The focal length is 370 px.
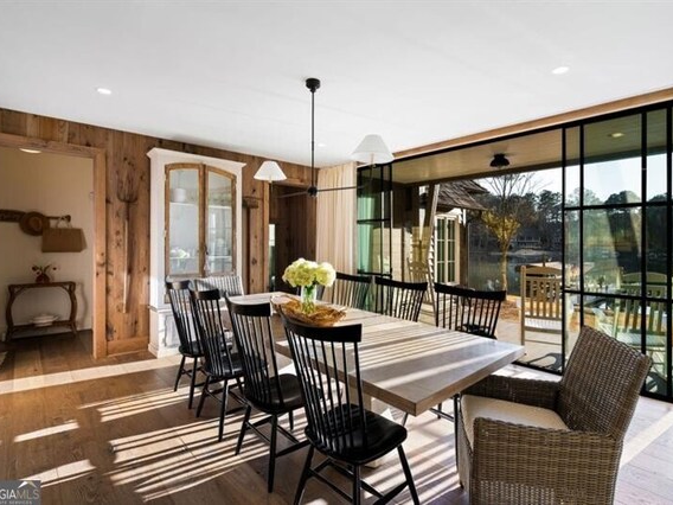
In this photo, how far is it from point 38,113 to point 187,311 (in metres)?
2.62

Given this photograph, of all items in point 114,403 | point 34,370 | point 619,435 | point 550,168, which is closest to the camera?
point 619,435

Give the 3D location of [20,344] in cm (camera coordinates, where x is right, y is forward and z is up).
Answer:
(-402, 477, -117)

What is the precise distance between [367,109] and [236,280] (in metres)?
2.39

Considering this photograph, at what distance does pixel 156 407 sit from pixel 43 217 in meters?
3.85

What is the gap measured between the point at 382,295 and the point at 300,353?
6.69 feet

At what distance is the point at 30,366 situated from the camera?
154 inches

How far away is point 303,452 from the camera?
240 centimetres

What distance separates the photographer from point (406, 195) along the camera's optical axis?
18.3 feet

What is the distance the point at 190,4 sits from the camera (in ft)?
6.42

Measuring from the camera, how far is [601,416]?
152 cm

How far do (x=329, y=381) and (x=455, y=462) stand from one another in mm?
1202

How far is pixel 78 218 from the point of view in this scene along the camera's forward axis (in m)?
5.51

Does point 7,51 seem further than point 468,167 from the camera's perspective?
No

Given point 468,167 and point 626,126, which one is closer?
point 626,126

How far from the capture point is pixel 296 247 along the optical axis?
7.59 meters

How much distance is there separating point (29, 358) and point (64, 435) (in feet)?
7.48

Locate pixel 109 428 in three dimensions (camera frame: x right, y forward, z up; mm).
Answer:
(-1619, 2656, -1258)

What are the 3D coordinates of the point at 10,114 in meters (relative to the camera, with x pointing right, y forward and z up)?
(-3.18, 3.65, 1.35)

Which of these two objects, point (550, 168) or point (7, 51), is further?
point (550, 168)

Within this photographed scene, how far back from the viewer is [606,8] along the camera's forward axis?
1.89m

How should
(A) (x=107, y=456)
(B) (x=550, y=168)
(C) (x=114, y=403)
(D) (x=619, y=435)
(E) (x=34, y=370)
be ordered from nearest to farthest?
(D) (x=619, y=435) → (A) (x=107, y=456) → (C) (x=114, y=403) → (E) (x=34, y=370) → (B) (x=550, y=168)

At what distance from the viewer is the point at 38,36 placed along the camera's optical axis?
2291mm
